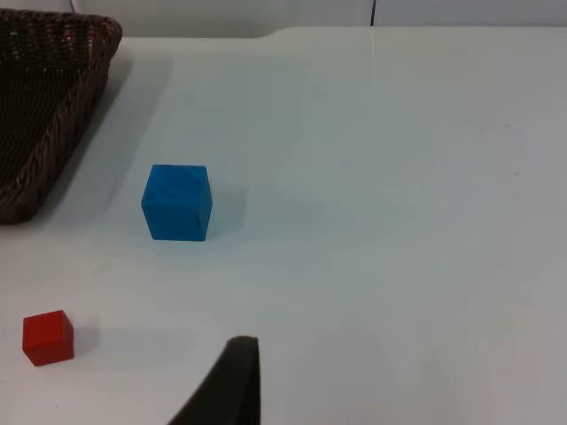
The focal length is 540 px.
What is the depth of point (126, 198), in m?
0.534
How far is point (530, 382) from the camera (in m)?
0.407
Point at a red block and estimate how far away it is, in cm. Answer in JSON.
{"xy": [49, 336], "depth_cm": 40.5}
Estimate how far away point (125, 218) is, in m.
0.518
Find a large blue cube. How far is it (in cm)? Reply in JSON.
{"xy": [178, 202], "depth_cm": 46.4}
